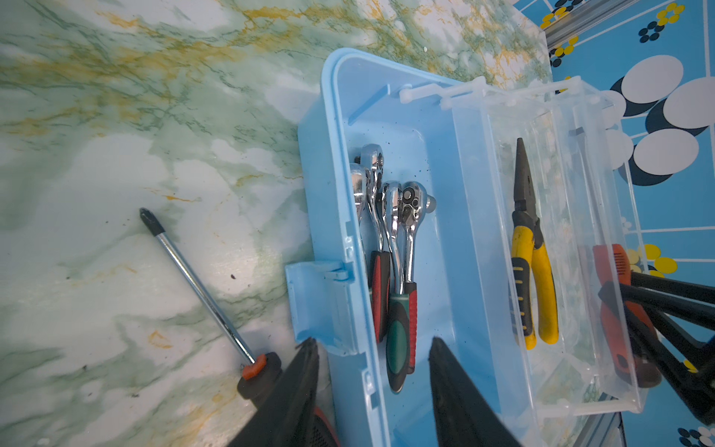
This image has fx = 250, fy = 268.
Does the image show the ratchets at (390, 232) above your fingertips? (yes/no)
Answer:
Yes.
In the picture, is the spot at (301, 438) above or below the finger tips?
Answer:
Below.
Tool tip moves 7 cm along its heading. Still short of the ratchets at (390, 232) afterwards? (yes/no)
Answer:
Yes.
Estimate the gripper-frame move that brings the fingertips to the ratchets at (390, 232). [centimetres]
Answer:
Right: 1.6 cm, then down: 2.2 cm, then forward: 11.5 cm.
